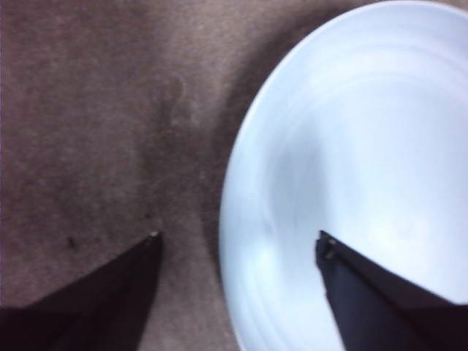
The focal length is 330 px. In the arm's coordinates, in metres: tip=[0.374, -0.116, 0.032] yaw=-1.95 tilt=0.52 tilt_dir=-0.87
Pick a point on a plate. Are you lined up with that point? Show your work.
Plate: at (349, 150)
Where the gripper would land: (231, 250)
Error right in the image ≈ 0.060 m
Error up in the image ≈ 0.046 m
Image right, in the arm's axes = (cos(yaw), sin(yaw)) = (cos(-1.95), sin(-1.95)) = (-0.370, -0.929)
Image up, in the arm's axes = (-sin(yaw), cos(yaw)) = (0.929, -0.370)
Move = error right · image right + error up · image up = 0.060 · (-0.370, -0.929) + 0.046 · (0.929, -0.370) = (0.021, -0.073) m
New position = tip + move = (0.374, -0.116) + (0.021, -0.073) = (0.395, -0.189) m
Length of the move = √(0.021² + (-0.073)²) = 0.076 m
Lined up (within 0.02 m)? 0.076 ≥ 0.02, so no
